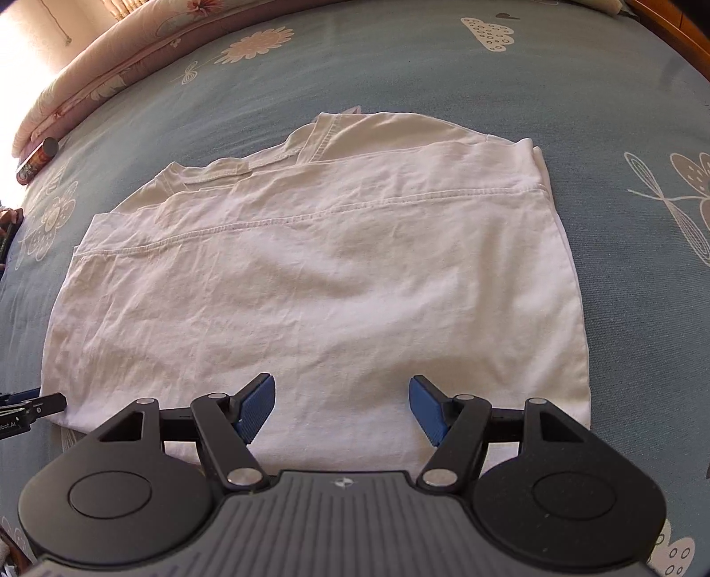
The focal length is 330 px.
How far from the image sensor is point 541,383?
14.6cm

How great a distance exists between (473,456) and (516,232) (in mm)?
157

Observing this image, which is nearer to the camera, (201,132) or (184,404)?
(184,404)

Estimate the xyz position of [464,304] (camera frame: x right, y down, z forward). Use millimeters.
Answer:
(66, -1, 171)

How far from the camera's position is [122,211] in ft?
1.022

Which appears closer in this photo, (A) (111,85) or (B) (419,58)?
(B) (419,58)

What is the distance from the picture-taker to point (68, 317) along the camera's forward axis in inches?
10.30

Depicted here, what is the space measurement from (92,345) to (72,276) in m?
0.116

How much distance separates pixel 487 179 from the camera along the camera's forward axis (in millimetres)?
199

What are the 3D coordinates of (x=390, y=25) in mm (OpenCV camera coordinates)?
(70, -411, 351)

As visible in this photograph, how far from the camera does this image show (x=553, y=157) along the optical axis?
0.205 m

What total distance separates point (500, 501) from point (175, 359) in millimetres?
224

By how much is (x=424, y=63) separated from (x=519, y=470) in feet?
1.264

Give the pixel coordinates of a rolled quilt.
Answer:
[89,76]

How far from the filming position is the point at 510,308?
16.3 centimetres

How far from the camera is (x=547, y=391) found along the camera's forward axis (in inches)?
5.68

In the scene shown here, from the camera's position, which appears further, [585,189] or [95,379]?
[95,379]

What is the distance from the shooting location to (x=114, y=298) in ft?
0.833
